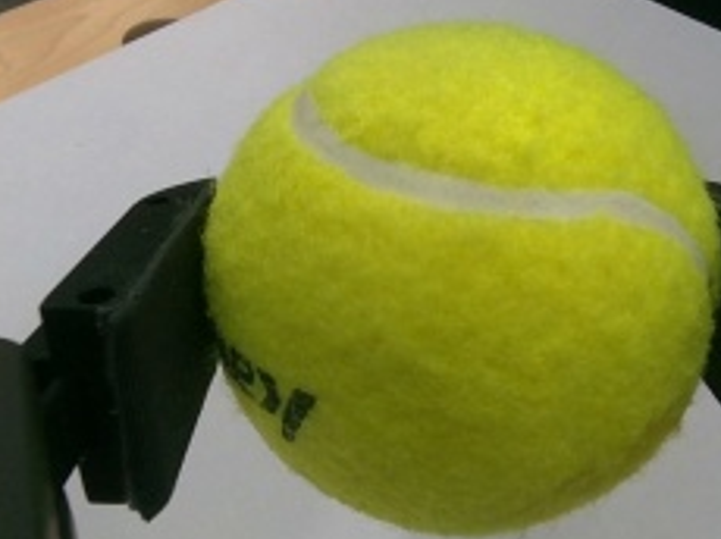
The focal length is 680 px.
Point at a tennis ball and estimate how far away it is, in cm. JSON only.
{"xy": [465, 239], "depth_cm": 7.2}
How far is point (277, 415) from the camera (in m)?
0.087
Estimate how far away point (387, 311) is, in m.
0.074
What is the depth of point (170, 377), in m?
0.086
